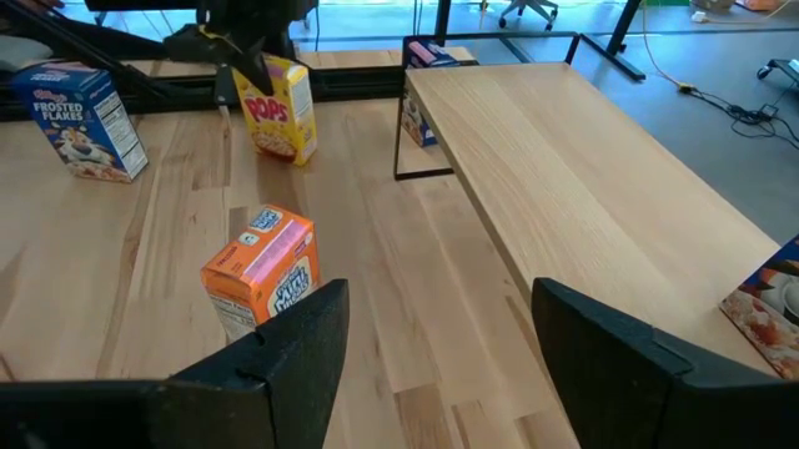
How far ahead along the tool axis is the orange box located at (262, 273) from the TCP? 13.7 cm
Would you say the orange box located at (262, 273) is left or right of the gripper? left
